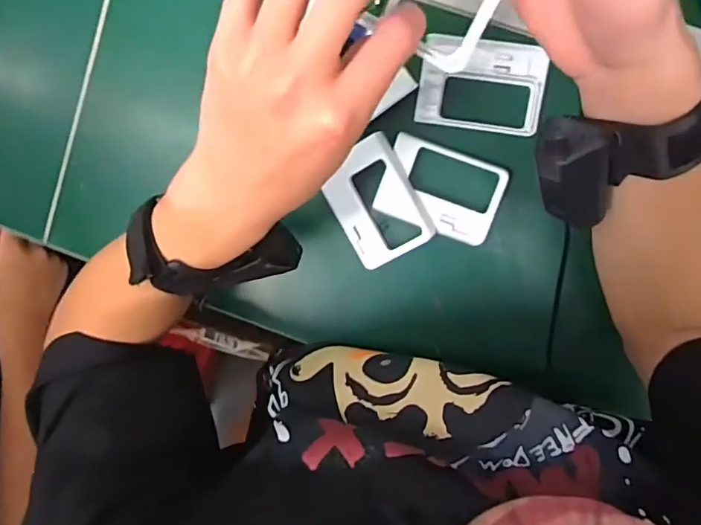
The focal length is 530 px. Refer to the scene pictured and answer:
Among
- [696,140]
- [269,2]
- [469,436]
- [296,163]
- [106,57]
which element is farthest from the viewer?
[106,57]

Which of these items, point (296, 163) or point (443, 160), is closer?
point (296, 163)

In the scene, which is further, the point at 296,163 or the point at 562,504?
the point at 562,504

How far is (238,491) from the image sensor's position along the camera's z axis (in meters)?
0.28

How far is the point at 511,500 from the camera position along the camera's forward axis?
275 mm

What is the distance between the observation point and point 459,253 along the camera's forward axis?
0.44 meters

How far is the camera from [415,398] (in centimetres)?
34.8

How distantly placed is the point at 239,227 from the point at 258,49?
91 millimetres

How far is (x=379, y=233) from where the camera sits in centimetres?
43.4

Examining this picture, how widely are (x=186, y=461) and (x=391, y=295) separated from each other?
22.8cm

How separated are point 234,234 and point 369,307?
0.710 ft

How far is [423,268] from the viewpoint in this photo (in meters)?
0.46

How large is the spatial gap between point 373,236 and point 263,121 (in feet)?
0.73

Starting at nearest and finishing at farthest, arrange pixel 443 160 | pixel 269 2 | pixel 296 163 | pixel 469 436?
pixel 269 2 < pixel 296 163 < pixel 469 436 < pixel 443 160

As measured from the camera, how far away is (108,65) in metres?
0.47

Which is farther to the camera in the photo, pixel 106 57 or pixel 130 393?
pixel 106 57

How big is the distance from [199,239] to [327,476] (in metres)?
0.14

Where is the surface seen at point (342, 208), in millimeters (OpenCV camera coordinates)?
(-6, -44, 433)

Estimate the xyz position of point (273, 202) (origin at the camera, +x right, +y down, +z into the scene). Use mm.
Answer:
(-37, -29, 258)

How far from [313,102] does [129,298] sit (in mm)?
221

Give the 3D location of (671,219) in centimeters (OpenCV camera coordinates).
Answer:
(19.2, -2.6, 31.7)

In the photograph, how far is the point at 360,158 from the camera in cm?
41.7

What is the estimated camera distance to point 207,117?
9.68 inches
